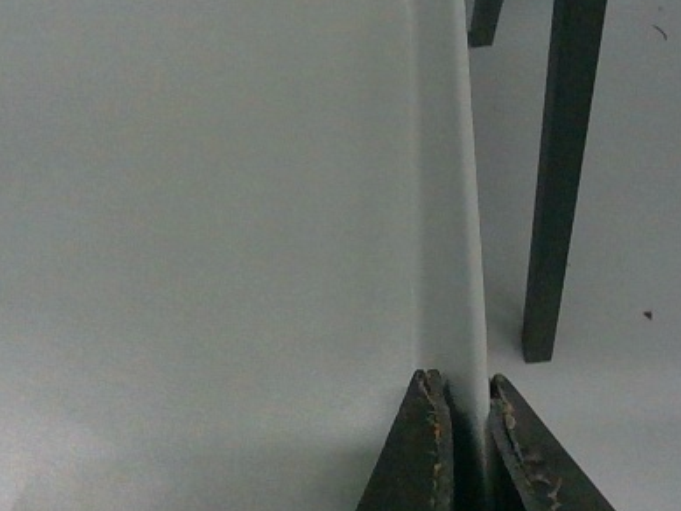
i need the depth for the spot at (79, 272)
No need to be exact. Use a full sentence.
=> The estimated depth of the spot at (79, 272) from the camera is 12 centimeters.
From the viewpoint of this shot, is the spot at (100, 209) under 9 centimeters away?
=> no
What is the distance between the spot at (386, 315) and the spot at (576, 349), measured point to point? No need to be exact. Use a full sentence.
=> The actual distance between the spot at (386, 315) and the spot at (576, 349) is close to 87 centimeters.
I'm trying to figure out how much farther back the spot at (573, 354) is than the spot at (386, 315). Any idea? No need to be exact. Use a full sentence.
=> The spot at (573, 354) is more remote from the camera than the spot at (386, 315) by 80 centimeters.
whether the spot at (377, 487) is farther from the viewer than the spot at (576, 349)
=> no
What's the straight distance from the spot at (338, 485) over to the spot at (573, 354)? No need to be exact. Use a full sentence.
=> The distance separating the spot at (338, 485) and the spot at (573, 354) is roughly 88 centimeters.
